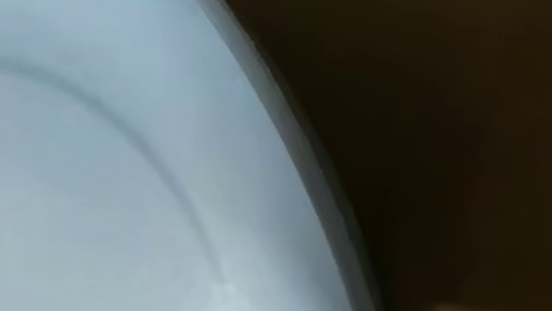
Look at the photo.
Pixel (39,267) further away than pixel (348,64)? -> yep
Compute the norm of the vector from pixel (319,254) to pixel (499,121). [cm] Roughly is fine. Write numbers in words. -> four centimetres
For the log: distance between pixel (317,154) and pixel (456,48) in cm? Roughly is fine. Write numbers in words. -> three centimetres
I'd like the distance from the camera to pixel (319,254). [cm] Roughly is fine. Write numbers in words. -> twelve centimetres
